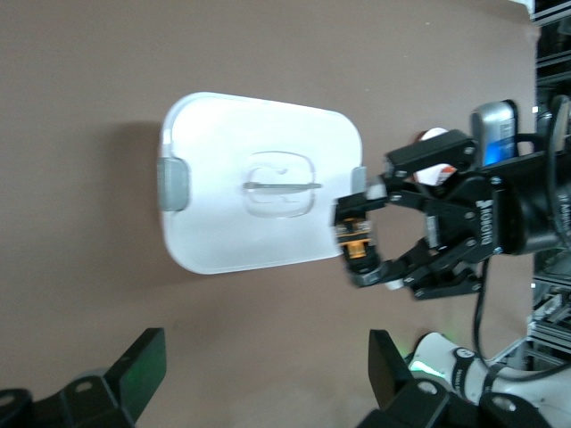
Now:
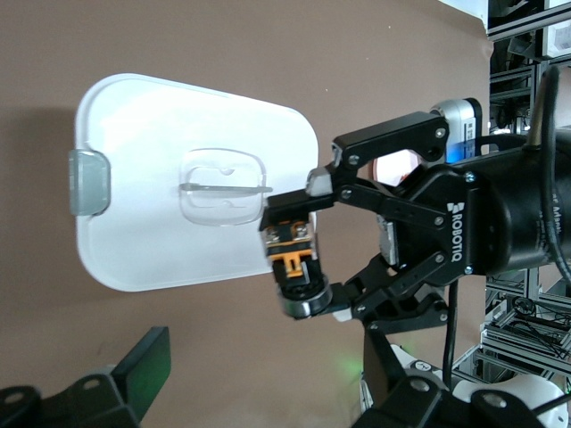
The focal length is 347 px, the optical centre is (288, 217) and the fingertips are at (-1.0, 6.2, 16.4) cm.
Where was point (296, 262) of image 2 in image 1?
[357, 247]
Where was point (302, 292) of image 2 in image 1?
[362, 268]
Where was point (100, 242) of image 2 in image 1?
[182, 234]
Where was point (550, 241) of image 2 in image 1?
[557, 231]
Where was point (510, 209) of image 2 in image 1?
[526, 206]
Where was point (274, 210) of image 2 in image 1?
[341, 211]
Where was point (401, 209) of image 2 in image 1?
[438, 208]
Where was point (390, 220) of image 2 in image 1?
[431, 215]
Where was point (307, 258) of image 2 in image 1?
[366, 244]
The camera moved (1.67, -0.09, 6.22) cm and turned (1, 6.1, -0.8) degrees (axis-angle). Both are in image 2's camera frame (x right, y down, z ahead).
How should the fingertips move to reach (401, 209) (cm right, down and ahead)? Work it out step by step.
Match in image 1: (438, 208)
Lens distortion: small
Without the rotation = (438, 208) rotated by (-1, -6.1, 0.8) degrees = (396, 216)
Disparity in y = 216 − 209 = 7 px, too small to triangulate
Depth ≈ 19.2 cm
Right of the camera = (x − centre x) × depth ÷ focal length = (401 − 288) × 19.2 ÷ 347 = 6.3 cm
Down from the camera = (y − centre y) × depth ÷ focal length = (209 − 217) × 19.2 ÷ 347 = -0.4 cm
Offset = (right, down, depth) − fingertips = (6.3, -0.4, 19.2) − (-1.0, 6.2, 16.4) = (7.3, -6.6, 2.8) cm
Between the fingers? no
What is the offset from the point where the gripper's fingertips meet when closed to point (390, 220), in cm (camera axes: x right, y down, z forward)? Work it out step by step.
Match in image 1: (431, 215)
Lens distortion: small
Without the rotation = (431, 215) rotated by (-1, -6.1, 0.8) degrees = (389, 223)
Disparity in y = 223 − 220 = 3 px, too small to triangulate
Depth ≈ 20.1 cm
Right of the camera = (x − centre x) × depth ÷ focal length = (390 − 288) × 20.1 ÷ 347 = 5.9 cm
Down from the camera = (y − centre y) × depth ÷ focal length = (220 − 217) × 20.1 ÷ 347 = 0.2 cm
Offset = (right, down, depth) − fingertips = (5.9, 0.2, 20.1) − (-1.0, 6.2, 16.4) = (6.9, -6.0, 3.7) cm
Between the fingers? no
